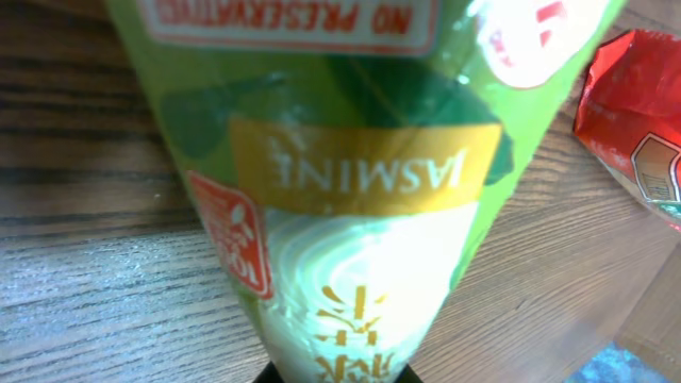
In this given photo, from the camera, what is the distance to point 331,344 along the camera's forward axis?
6.2 centimetres

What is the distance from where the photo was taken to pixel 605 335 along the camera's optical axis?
1.889ft

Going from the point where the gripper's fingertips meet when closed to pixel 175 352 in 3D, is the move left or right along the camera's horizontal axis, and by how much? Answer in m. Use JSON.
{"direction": "left", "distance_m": 0.051}

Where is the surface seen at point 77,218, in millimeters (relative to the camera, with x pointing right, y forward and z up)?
(-59, 77, -6)

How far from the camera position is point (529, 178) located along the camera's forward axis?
0.186 m

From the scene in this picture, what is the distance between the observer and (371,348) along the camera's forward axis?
6.3cm

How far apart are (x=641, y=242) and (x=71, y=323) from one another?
0.543m

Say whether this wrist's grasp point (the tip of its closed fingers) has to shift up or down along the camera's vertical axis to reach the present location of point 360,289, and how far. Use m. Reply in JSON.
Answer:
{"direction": "up", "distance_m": 0.018}

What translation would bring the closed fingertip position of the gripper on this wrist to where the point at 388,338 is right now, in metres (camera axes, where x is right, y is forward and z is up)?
(0.010, -0.031, 0.007)

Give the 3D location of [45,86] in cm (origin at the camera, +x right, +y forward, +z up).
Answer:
(-5.5, 6.5, 2.0)

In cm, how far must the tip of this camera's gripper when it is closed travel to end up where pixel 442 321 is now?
13.6

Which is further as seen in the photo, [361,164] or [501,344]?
[501,344]

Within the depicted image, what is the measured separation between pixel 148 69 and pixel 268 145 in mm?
22

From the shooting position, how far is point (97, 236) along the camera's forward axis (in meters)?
0.081

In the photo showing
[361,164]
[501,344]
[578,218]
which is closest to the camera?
[361,164]

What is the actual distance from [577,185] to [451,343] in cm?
13.4

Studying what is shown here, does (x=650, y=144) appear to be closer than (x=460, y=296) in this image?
Yes

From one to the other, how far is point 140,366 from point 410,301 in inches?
3.58

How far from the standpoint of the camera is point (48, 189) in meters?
0.072

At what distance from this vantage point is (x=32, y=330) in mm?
82

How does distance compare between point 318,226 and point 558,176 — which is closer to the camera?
point 318,226

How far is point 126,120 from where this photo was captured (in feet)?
0.244

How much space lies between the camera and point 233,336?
11.9 cm

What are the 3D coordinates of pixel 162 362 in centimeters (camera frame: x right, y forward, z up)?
(-5.5, 10.7, -5.4)

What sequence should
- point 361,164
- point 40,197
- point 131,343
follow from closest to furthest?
1. point 361,164
2. point 40,197
3. point 131,343

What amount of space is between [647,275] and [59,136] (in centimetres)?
72.2
